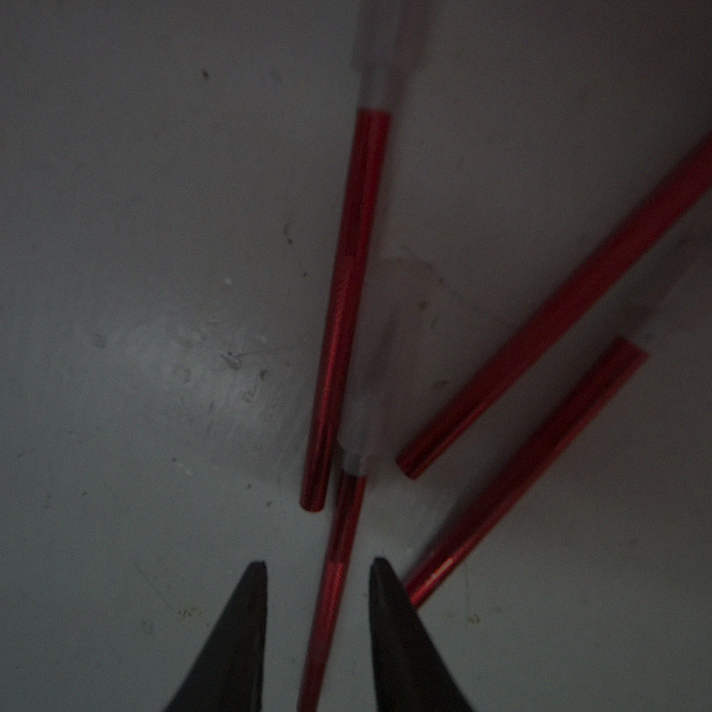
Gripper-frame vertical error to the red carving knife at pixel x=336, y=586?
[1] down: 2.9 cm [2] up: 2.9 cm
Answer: [1]
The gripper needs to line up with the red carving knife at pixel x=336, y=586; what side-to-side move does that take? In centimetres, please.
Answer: Right: 0.4 cm.
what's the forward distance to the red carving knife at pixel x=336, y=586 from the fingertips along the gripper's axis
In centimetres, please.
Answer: 1.9 cm.
